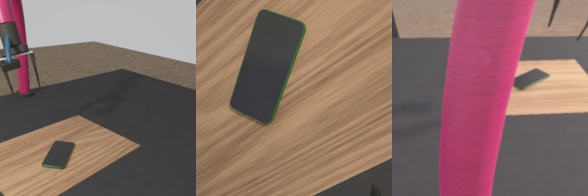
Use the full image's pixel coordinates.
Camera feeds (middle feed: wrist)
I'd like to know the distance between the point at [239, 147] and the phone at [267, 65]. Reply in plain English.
I get 14.3 cm.
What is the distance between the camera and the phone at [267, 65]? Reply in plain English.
31.5 cm or so.
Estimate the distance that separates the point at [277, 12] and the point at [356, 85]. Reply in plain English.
~15.5 cm
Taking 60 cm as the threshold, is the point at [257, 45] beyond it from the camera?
Nope.
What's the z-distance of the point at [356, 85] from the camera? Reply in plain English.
I'd estimate 28.8 cm.
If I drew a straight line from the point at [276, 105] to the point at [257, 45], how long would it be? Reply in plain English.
It comes to 9.3 cm.
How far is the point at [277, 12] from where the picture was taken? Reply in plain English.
The camera is 31.2 cm from the point at [277, 12].
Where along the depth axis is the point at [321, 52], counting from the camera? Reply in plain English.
The point at [321, 52] sits about 29.8 cm away.
